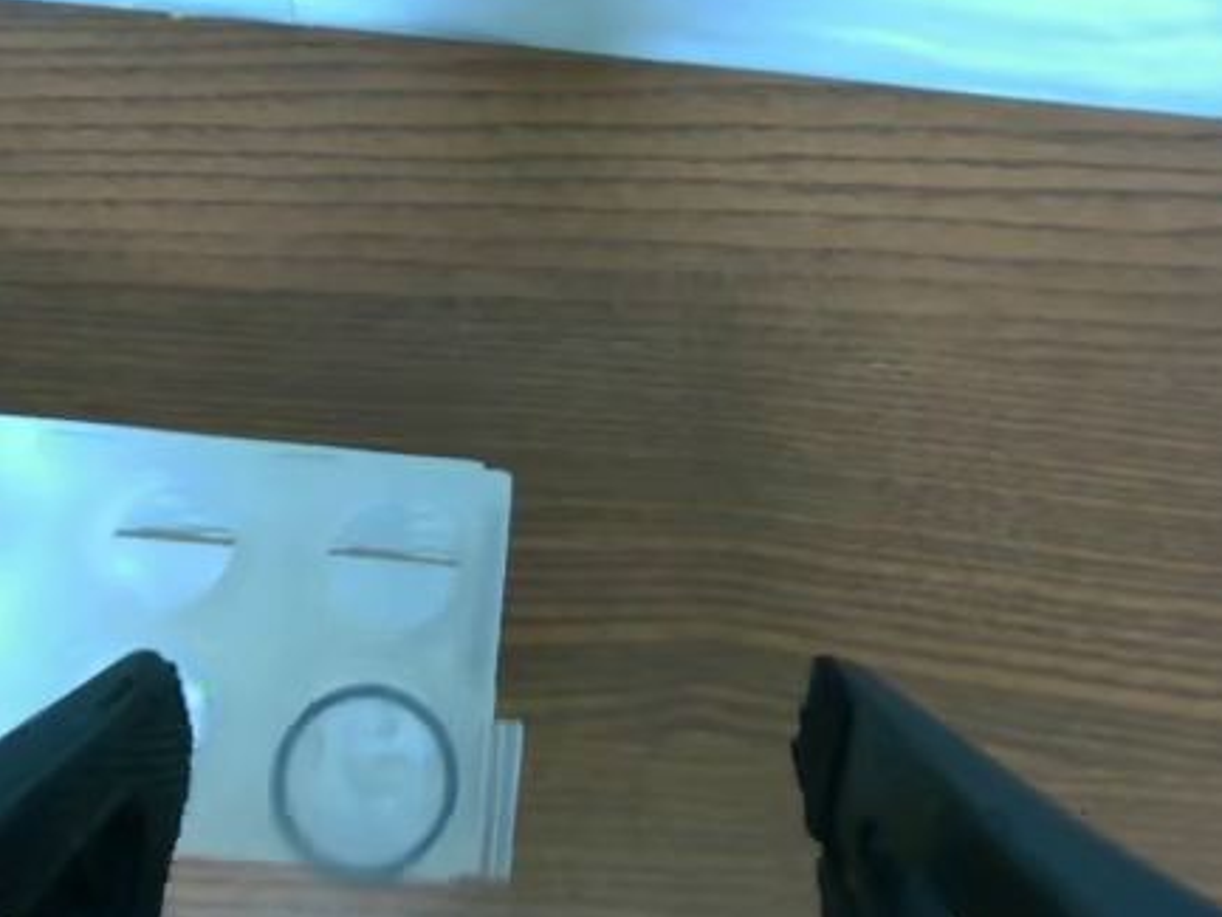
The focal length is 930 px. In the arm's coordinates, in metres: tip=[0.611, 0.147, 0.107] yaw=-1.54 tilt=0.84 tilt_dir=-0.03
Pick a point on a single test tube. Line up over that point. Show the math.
Single test tube: pixel (365, 777)
Where the gripper would land: (477, 722)
Gap right in the picture ≈ -0.015 m
Gap up in the picture ≈ -0.008 m
Picture right, in the arm's axes = (cos(yaw), sin(yaw)) = (cos(-1.54), sin(-1.54)) = (0.031, -1.000)
Picture up, in the arm's axes = (-sin(yaw), cos(yaw)) = (1.000, 0.031)
Move = gap right × picture right + gap up × picture up = -0.015 × (0.031, -1.000) + (-0.008) × (1.000, 0.031) = (-0.008, 0.015) m
Target = tip + move = (0.611, 0.147) + (-0.008, 0.015) = (0.603, 0.162) m
Length of the move = √((-0.008)² + 0.015²) = 0.017 m
Lined up already (within 0.02 m)? 0.017 < 0.02, so yes
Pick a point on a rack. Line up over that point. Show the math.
Rack: pixel (15, 577)
Where the gripper would land: (477, 722)
Gap right in the picture ≈ -0.064 m
Gap up in the picture ≈ 0.018 m
Picture right, in the arm's axes = (cos(yaw), sin(yaw)) = (cos(-1.54), sin(-1.54)) = (0.031, -1.000)
Picture up, in the arm's axes = (-sin(yaw), cos(yaw)) = (1.000, 0.031)
Move = gap right × picture right + gap up × picture up = -0.064 × (0.031, -1.000) + 0.018 × (1.000, 0.031) = (0.016, 0.065) m
Target = tip + move = (0.611, 0.147) + (0.016, 0.065) = (0.627, 0.212) m
Length of the move = √(0.016² + 0.065²) = 0.067 m
Lined up already (within 0.02 m)? 0.067 ≥ 0.02, so no
